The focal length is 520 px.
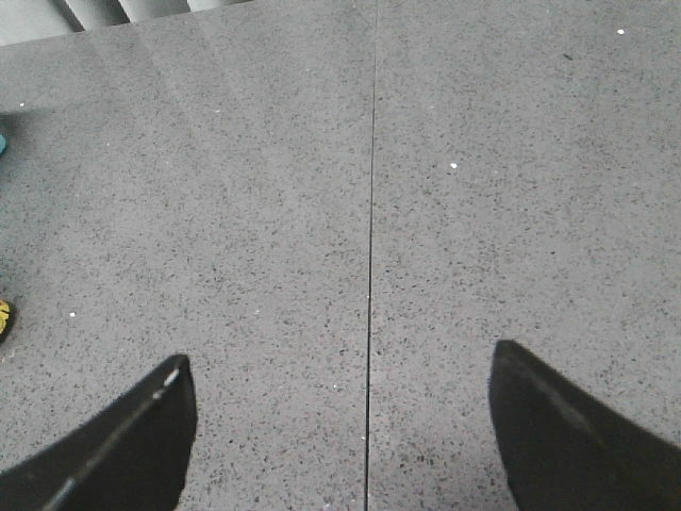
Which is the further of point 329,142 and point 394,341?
point 329,142

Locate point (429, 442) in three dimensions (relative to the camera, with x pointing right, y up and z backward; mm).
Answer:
(50, -109, -287)

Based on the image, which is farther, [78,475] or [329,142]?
[329,142]

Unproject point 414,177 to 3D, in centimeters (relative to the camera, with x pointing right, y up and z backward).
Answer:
(6.0, 5.1, -40.5)

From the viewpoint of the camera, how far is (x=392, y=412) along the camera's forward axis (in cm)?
30.1

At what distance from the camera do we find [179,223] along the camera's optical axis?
0.428m

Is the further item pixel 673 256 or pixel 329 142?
pixel 329 142

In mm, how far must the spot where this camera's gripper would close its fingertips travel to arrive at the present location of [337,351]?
217

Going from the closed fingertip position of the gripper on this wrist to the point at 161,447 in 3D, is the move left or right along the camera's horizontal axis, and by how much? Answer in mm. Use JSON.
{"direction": "left", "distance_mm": 34}

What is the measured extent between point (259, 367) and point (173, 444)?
0.241m

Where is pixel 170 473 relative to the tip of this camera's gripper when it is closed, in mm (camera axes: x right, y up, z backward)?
(-34, -10, 20)

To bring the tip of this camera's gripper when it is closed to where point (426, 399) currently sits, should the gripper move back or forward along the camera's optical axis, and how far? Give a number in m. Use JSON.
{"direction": "forward", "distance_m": 0.185}

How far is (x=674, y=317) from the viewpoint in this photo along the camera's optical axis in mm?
300

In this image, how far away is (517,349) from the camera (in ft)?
0.354

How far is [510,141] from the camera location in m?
0.406

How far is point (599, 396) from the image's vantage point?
28.3 cm

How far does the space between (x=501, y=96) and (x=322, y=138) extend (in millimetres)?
153

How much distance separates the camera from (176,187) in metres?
0.455

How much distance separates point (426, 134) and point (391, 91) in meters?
0.068

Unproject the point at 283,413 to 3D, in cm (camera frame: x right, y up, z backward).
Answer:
(-3.2, -10.2, -31.4)

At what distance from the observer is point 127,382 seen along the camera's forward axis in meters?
0.349

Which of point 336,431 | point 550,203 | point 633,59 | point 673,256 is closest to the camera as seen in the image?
point 336,431

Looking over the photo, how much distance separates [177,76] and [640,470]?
1.883 feet

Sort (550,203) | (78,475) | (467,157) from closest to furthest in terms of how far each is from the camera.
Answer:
1. (78,475)
2. (550,203)
3. (467,157)

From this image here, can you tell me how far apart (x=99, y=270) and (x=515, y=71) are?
0.381 meters

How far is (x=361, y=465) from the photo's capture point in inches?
11.31

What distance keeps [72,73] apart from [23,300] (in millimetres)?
314
